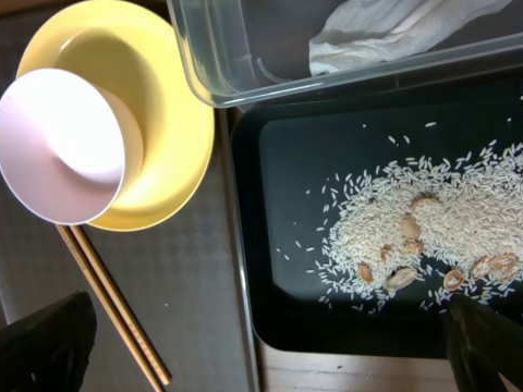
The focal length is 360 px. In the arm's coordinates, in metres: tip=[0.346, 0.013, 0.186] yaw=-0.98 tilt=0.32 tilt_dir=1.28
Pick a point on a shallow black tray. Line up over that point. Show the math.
Shallow black tray: at (301, 142)
Going straight down, the gripper lands at: (317, 194)
Gap right in the image ≈ -0.013 m
Gap up in the image ≈ 0.041 m
Image right, in the arm's axes = (cos(yaw), sin(yaw)) = (cos(-0.98), sin(-0.98)) = (0.557, -0.830)
Image up, in the arm's axes = (-sin(yaw), cos(yaw)) = (0.830, 0.557)
Move = gap right × image right + gap up × image up = -0.013 × (0.557, -0.830) + 0.041 × (0.830, 0.557) = (0.027, 0.034) m
Goal = tip + move = (0.346, 0.013) + (0.027, 0.034) = (0.373, 0.047) m
Length of the move = √(0.027² + 0.034²) = 0.043 m
Lined up before the move (within 0.02 m)? 0.043 ≥ 0.02, so no
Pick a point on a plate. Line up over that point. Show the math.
Plate: at (105, 39)
Going straight down, the gripper lands at: (317, 194)
Gap right in the image ≈ -0.179 m
Gap up in the image ≈ 0.126 m
Image right, in the arm's axes = (cos(yaw), sin(yaw)) = (cos(-0.98), sin(-0.98)) = (0.557, -0.830)
Image up, in the arm's axes = (-sin(yaw), cos(yaw)) = (0.830, 0.557)
Move = gap right × image right + gap up × image up = -0.179 × (0.557, -0.830) + 0.126 × (0.830, 0.557) = (0.005, 0.219) m
Goal = tip + move = (0.346, 0.013) + (0.005, 0.219) = (0.351, 0.232) m
Length of the move = √(0.005² + 0.219²) = 0.219 m
Lined up before the move (within 0.02 m)? 0.219 ≥ 0.02, so no
